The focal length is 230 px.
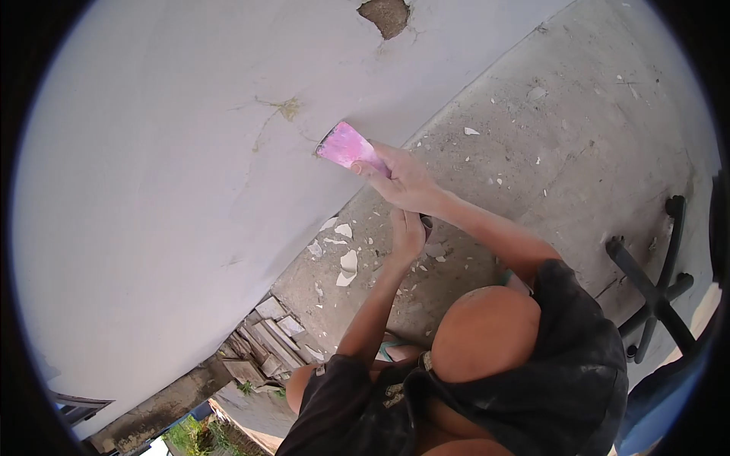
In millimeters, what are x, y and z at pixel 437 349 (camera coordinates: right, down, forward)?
(61, 112, 191)

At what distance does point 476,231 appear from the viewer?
293mm

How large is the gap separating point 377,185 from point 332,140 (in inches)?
2.95

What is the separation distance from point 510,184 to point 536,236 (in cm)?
19.2

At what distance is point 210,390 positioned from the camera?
113.3 centimetres

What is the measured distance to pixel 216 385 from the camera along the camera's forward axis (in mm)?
1183

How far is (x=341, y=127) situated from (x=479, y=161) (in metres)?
0.332

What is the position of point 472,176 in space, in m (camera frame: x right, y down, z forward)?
(0.214, -0.112, 0.453)

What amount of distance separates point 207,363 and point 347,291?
150.0cm

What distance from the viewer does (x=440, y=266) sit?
540mm

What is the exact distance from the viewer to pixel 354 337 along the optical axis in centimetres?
35.6

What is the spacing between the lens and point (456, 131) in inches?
17.19

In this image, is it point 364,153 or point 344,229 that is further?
point 344,229

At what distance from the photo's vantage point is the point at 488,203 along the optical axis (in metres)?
0.456

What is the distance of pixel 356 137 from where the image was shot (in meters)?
0.251

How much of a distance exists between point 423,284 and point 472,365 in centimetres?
41.8

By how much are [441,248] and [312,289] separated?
1.399ft

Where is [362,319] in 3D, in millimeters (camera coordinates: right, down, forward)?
(-14, 146, 360)

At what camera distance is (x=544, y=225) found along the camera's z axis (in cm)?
41.6
